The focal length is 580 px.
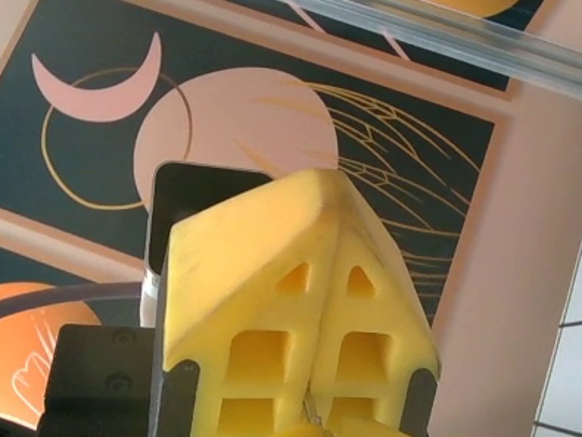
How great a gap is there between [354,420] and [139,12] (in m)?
0.769

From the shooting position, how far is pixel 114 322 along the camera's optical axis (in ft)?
2.212

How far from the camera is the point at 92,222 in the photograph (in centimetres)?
70.6

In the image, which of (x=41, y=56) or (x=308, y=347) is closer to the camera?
(x=308, y=347)

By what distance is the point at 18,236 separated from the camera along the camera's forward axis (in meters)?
0.707

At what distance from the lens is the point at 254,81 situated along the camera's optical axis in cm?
74.1

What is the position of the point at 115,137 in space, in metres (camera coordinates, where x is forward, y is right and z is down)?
(0.731, -0.215, -0.099)

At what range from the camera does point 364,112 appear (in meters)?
0.726

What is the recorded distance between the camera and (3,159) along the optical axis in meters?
0.731

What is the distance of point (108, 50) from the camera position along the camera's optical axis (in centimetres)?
75.9

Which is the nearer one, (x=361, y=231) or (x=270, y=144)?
(x=361, y=231)

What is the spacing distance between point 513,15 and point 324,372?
0.691 meters

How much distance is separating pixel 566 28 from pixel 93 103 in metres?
0.577

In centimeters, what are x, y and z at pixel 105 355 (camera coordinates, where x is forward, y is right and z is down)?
(15.4, -4.9, 3.6)

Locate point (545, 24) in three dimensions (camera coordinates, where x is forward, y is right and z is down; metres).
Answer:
(0.675, 0.300, -0.229)

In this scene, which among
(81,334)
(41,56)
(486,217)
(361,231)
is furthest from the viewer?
(41,56)

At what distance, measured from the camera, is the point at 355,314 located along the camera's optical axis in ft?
0.314

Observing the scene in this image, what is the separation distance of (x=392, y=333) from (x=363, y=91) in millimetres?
663

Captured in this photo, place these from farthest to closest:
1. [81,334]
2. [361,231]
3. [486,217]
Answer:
[486,217]
[81,334]
[361,231]

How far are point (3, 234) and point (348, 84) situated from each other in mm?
457

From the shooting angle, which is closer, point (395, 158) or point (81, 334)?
point (81, 334)

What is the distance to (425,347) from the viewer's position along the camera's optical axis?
0.100 metres

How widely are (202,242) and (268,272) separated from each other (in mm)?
20
